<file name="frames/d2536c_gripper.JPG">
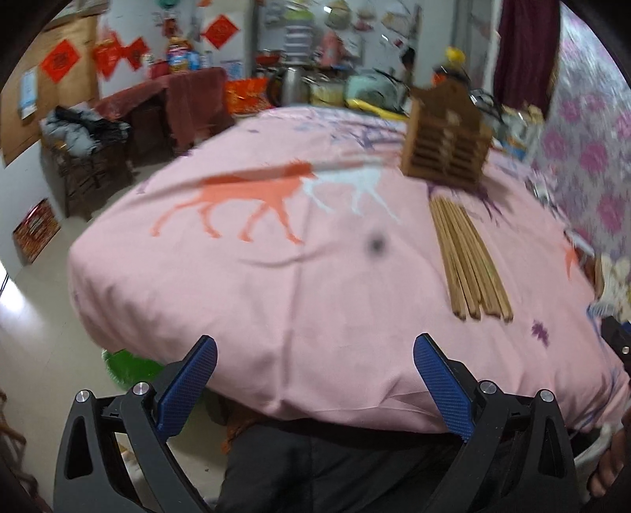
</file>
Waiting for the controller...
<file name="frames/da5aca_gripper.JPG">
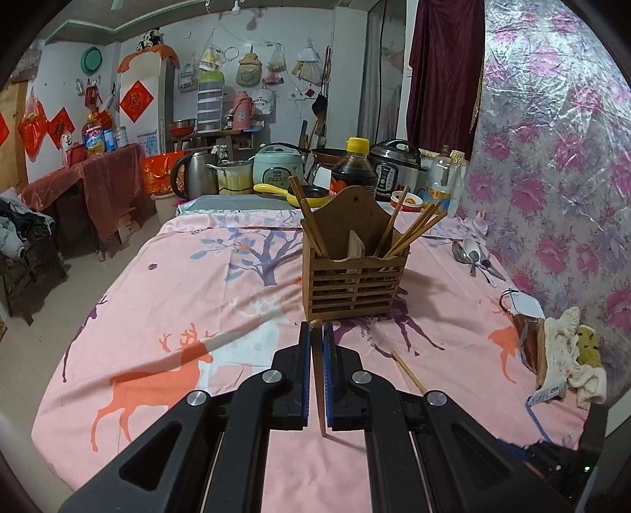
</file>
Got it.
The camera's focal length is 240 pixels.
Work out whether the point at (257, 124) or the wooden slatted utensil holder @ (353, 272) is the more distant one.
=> point at (257, 124)
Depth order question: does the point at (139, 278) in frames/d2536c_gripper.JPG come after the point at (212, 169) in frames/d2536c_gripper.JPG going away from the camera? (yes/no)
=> no
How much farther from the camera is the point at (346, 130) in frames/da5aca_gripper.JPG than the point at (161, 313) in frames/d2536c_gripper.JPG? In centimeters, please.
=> 191.1
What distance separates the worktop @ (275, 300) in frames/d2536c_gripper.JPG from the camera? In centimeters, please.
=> 18.7
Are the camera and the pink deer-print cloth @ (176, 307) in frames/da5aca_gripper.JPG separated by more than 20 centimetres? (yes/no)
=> yes
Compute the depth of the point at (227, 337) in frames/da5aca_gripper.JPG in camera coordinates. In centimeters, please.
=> 32.9
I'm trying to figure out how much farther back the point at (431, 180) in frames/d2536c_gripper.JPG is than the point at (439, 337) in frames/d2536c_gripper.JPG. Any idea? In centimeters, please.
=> 20.5
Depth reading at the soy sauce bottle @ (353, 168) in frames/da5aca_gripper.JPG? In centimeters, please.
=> 34.4
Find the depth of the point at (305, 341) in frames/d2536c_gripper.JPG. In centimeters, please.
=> 16.5
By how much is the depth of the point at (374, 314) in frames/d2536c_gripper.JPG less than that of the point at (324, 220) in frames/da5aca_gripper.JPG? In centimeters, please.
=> 16.2
